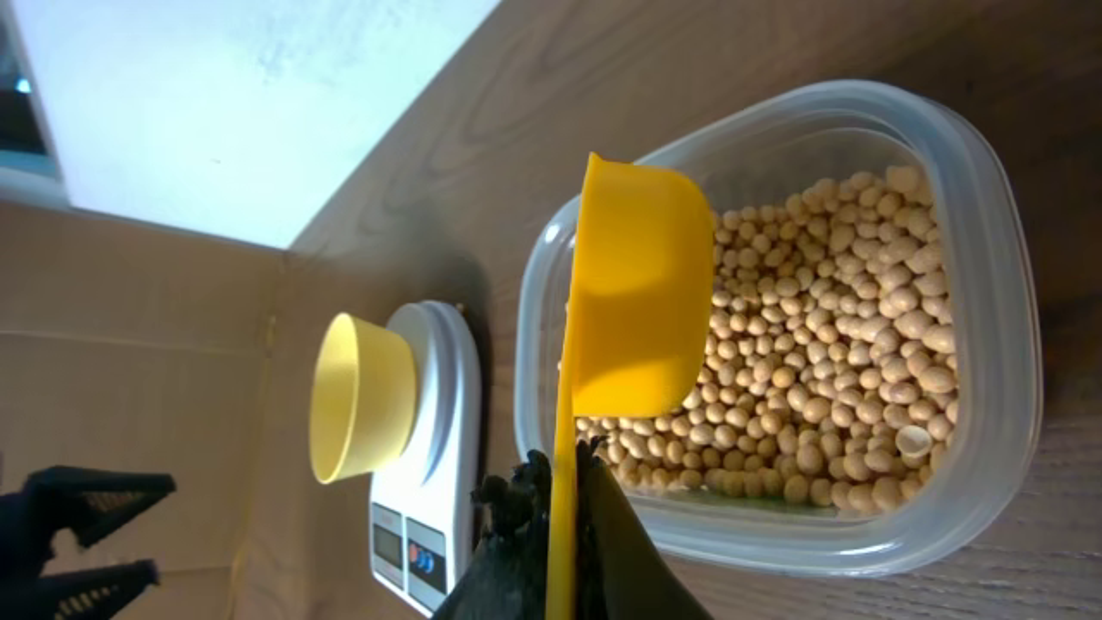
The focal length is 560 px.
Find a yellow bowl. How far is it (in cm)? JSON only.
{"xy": [365, 371], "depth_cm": 35.9}
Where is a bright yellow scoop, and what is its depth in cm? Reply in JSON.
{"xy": [641, 283], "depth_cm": 11.5}
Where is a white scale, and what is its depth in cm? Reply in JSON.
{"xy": [419, 508], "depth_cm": 39.4}
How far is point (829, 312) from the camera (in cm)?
16.6
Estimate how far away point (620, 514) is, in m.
0.074
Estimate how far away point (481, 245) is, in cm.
43.1
